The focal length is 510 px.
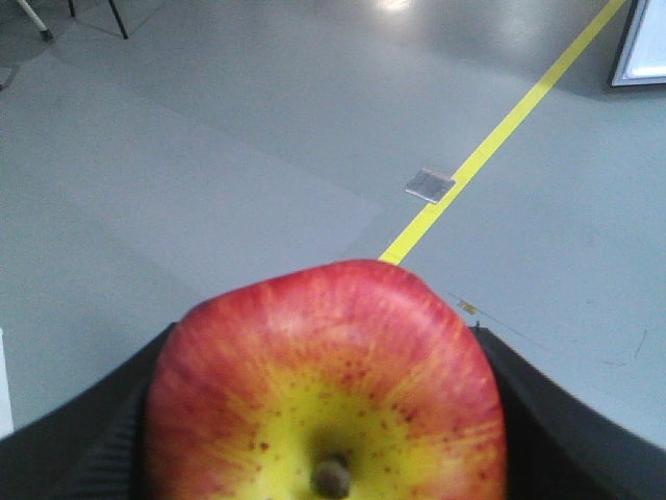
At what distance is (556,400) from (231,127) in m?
1.933

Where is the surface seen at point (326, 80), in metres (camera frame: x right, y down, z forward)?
(-0.031, -0.609, 2.072)

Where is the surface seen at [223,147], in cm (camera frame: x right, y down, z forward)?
(-39.7, -30.4, 185.0)

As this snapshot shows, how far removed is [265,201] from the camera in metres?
1.635

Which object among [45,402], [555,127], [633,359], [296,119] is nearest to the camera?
[633,359]

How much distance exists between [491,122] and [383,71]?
52.8cm

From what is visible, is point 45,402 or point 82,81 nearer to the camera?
point 45,402

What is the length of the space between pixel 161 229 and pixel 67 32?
1659mm

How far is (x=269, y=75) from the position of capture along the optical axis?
7.039 feet

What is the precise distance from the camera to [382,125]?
1.834m

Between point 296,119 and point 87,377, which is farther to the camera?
point 296,119

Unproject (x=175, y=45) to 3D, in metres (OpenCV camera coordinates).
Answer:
(-0.738, -0.871, 2.412)

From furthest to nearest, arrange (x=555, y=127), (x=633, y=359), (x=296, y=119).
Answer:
(x=296, y=119)
(x=555, y=127)
(x=633, y=359)

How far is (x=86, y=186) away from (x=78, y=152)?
218 mm

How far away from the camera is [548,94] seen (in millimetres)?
1841

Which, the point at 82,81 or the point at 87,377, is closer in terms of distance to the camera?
the point at 87,377

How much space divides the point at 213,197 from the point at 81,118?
0.818m

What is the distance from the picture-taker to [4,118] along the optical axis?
7.044ft

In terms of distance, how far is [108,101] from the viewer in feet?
7.049

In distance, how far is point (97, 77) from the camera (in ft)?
7.529

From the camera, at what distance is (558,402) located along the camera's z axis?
88mm

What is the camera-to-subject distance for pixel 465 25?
2.236 metres

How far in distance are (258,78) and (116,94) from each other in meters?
0.610
